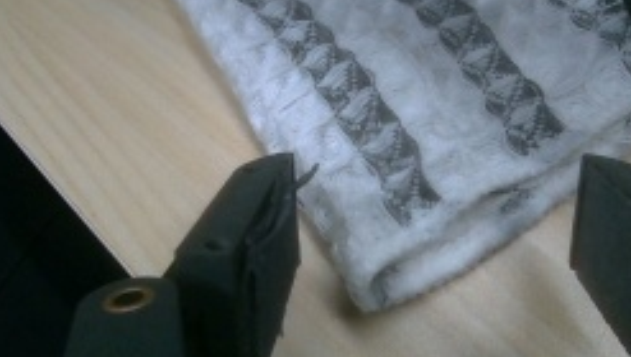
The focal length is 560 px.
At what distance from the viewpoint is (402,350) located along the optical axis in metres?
0.115

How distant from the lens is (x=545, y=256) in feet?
0.390

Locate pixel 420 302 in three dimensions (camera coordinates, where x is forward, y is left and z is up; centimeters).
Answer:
(11.8, -2.3, -2.7)

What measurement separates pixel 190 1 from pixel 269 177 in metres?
0.083

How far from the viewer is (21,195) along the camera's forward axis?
146 mm

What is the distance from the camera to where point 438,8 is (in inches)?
5.60

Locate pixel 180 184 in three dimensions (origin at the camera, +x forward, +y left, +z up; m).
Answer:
(0.136, 0.032, -0.001)

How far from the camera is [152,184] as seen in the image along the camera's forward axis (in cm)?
13.7

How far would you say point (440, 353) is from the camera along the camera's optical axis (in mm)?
114

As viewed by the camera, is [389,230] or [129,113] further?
[129,113]

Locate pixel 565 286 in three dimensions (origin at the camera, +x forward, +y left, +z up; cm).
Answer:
(11.6, -5.4, -2.4)

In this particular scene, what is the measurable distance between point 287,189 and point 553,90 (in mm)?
75

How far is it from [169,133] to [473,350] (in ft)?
0.289

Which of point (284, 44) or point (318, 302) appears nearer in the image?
point (318, 302)

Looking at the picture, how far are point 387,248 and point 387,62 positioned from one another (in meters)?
0.049

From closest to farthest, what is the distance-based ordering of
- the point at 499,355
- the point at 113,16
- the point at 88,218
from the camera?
the point at 499,355
the point at 88,218
the point at 113,16

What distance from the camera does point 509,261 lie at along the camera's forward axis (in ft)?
0.392

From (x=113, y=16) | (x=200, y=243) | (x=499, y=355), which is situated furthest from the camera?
(x=113, y=16)

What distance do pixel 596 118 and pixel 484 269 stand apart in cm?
4.5

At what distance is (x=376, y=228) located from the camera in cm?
11.7

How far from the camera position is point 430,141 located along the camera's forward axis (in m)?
0.125

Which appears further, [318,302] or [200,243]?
[318,302]

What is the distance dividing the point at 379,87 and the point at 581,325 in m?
0.070
